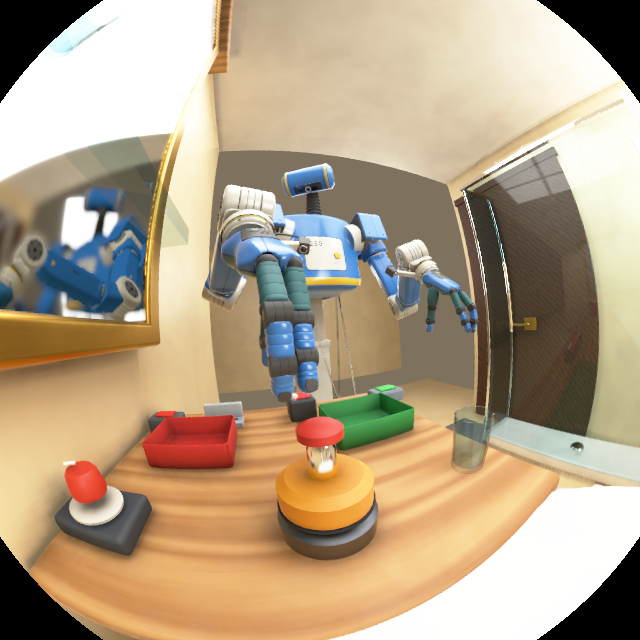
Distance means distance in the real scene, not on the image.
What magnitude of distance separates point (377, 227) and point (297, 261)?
827mm

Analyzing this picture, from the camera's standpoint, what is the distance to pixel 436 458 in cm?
26.8

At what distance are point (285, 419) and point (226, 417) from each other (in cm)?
14.1

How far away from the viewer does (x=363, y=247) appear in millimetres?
934

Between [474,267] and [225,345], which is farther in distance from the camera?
[225,345]

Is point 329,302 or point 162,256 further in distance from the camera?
point 329,302

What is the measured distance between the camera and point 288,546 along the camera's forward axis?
145mm

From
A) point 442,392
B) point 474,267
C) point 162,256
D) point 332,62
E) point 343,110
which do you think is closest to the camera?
point 162,256

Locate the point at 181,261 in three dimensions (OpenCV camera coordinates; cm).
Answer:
(-55.4, -23.4, 79.8)

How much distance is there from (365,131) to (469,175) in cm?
121.3

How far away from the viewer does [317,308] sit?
3.314 feet

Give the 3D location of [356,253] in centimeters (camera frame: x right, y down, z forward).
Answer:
(14.8, -26.9, 90.9)

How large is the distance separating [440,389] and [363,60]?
11.906 ft

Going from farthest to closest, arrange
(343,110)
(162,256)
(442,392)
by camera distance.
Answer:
(442,392), (343,110), (162,256)

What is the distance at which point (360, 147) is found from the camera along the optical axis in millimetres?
1567

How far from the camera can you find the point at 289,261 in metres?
0.167

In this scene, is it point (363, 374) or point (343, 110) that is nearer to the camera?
point (343, 110)

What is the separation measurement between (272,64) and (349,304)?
3.962 meters

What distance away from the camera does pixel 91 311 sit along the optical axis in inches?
8.09

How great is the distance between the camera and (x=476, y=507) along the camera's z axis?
0.150 metres

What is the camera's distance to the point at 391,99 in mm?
1006

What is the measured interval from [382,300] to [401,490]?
15.073 ft

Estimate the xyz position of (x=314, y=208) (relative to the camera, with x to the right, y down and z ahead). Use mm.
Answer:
(-22, -450, 866)
